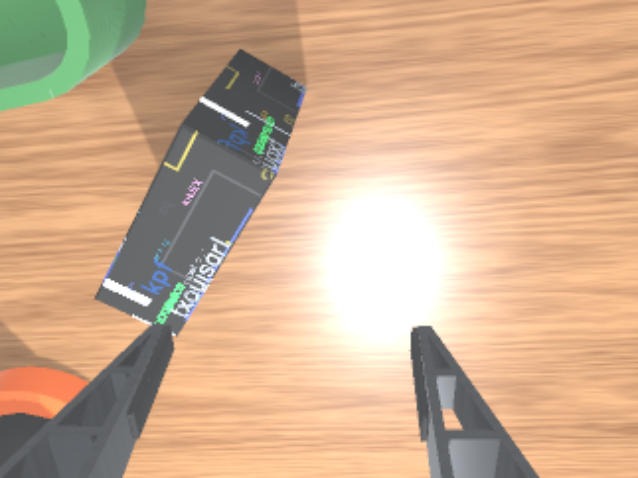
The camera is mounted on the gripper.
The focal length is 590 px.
Query: Can you tell how far the box at (204, 192) is from the camera, in centimeters? Answer in JSON.
Result: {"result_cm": 17.6}
Query: Point (593, 10) or point (83, 202): which one is nearer the camera? Answer in JSON.
Result: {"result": "point (593, 10)"}
Query: Distance, the box at (204, 192) to point (593, 10), in centimeters? Answer in JSON.
Result: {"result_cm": 15.6}
Query: What's the camera's distance to point (350, 160), in centimeters? Answer in JSON.
Result: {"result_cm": 25.1}
Query: Is it point (111, 143) or point (585, 52) that's farther from the camera? Answer in JSON.
Result: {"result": "point (111, 143)"}
Query: Checking: how far is point (388, 224) from my camera right now, in centimeters? Answer in JSON.
Result: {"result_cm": 26.8}
Query: What is the distance between the camera and point (364, 249), in centimeters? Answer in JSON.
Result: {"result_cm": 27.7}
